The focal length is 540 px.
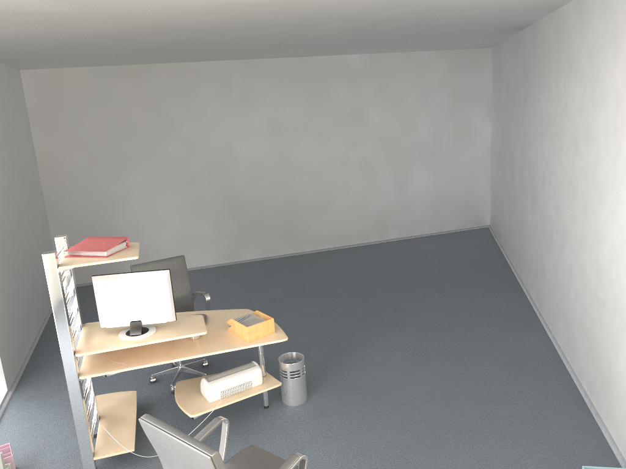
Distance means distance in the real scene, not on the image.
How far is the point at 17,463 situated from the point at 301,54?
233 inches

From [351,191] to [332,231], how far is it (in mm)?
713

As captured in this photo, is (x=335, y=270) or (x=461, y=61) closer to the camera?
(x=335, y=270)

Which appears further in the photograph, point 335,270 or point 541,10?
point 335,270

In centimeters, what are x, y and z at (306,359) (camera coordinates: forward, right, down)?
(508, -6, 118)

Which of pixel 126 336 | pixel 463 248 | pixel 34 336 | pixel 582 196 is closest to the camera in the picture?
pixel 126 336

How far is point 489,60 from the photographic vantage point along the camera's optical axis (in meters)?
8.86

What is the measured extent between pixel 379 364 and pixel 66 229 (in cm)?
499

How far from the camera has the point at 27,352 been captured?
5571 mm

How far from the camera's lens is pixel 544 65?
528cm

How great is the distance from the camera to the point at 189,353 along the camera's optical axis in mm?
3709

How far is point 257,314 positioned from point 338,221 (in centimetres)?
476

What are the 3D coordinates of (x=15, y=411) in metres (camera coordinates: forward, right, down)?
(4.53, -2.48, 1.48)

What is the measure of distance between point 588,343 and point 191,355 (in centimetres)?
295

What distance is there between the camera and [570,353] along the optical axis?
181 inches

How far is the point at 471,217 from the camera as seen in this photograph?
370 inches

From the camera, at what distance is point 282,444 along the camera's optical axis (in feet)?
12.7

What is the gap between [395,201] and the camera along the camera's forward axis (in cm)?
891

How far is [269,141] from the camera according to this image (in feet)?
26.6

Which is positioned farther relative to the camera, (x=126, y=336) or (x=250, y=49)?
(x=250, y=49)

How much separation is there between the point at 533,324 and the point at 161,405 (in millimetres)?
3681

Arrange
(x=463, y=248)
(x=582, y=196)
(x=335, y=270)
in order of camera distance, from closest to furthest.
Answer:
1. (x=582, y=196)
2. (x=335, y=270)
3. (x=463, y=248)

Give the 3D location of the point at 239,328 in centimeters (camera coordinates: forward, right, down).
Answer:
(389, -53, 67)
